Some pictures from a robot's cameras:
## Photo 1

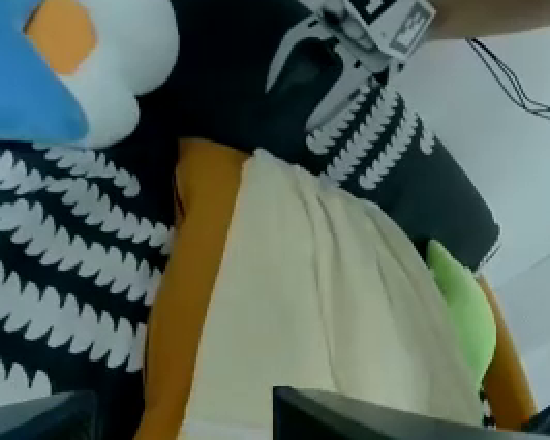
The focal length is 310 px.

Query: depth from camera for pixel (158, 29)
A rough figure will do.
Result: around 36 cm
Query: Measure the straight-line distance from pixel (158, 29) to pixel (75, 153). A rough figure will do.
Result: around 20 cm
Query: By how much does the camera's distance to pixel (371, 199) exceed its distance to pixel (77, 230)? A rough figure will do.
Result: around 38 cm
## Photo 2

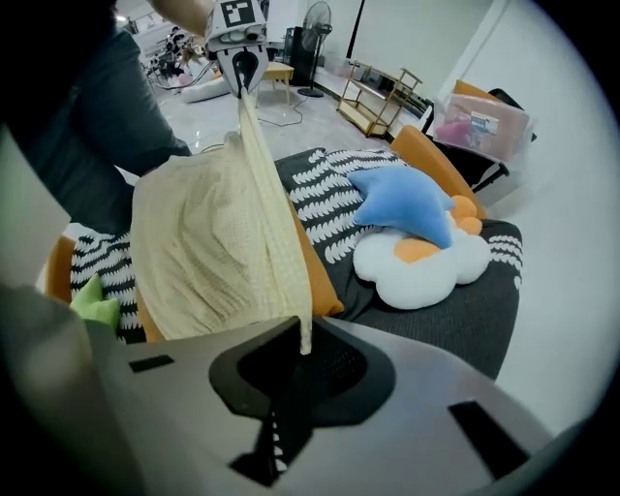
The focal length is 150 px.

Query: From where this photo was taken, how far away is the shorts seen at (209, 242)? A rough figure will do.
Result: around 21 cm
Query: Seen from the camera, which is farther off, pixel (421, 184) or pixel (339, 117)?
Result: pixel (339, 117)
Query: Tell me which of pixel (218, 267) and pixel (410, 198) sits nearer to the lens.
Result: pixel (218, 267)
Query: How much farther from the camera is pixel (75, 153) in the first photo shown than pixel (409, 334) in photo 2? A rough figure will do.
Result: 12 cm
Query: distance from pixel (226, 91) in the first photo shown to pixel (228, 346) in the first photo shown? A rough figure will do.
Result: around 39 cm
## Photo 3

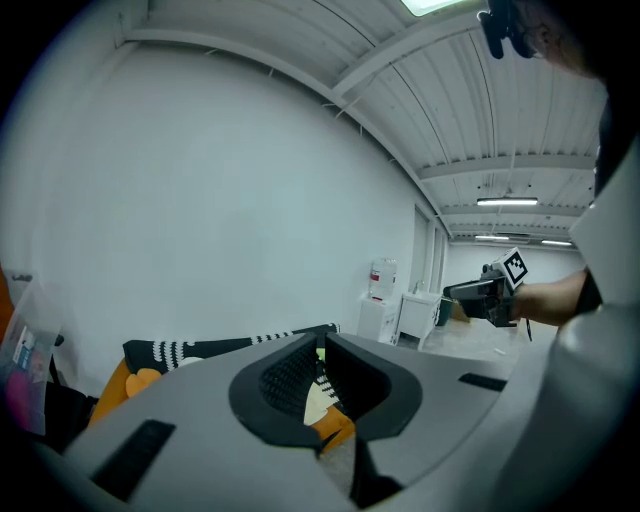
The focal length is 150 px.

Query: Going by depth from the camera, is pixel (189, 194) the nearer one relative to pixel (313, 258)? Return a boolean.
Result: true
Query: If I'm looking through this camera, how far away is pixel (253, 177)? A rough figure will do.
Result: around 87 cm
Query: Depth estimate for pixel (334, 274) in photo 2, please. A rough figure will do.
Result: around 35 cm
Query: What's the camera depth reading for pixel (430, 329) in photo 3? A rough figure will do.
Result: around 205 cm
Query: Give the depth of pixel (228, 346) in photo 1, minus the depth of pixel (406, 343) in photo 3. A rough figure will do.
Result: -186 cm
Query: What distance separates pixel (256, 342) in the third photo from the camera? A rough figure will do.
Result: around 87 cm
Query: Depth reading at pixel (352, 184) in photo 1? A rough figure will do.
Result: around 61 cm
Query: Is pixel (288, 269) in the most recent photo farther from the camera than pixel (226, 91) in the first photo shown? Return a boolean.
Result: true
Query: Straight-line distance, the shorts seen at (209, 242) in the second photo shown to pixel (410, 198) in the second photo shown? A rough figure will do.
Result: around 43 cm
